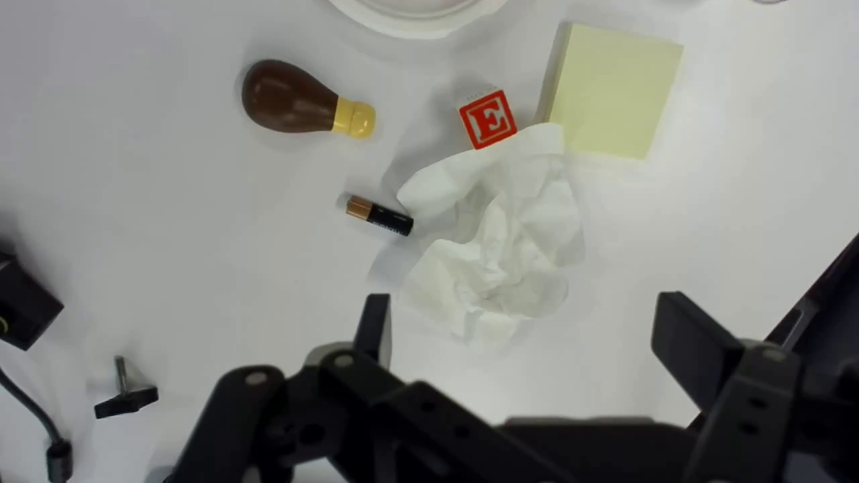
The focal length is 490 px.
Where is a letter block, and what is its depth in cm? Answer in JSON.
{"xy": [488, 120], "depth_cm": 30.6}
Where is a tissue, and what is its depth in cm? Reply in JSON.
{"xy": [499, 235], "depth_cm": 36.5}
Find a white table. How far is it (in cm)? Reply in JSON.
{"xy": [235, 282], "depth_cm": 37.1}
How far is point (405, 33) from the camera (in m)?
0.30
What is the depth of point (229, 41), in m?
0.30
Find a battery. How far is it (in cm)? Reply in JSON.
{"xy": [380, 216], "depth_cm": 34.3}
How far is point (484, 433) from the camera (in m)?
0.08
